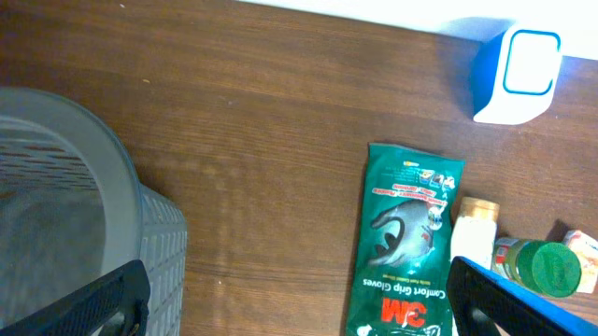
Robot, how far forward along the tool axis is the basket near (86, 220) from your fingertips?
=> 254 millimeters
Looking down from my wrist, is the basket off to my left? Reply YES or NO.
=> YES
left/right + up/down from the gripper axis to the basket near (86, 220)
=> left: 282 millimeters and down: 164 millimeters
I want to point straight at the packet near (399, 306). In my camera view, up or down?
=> down
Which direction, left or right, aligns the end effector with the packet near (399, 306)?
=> right
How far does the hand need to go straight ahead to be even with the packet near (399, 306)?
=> 211 millimeters
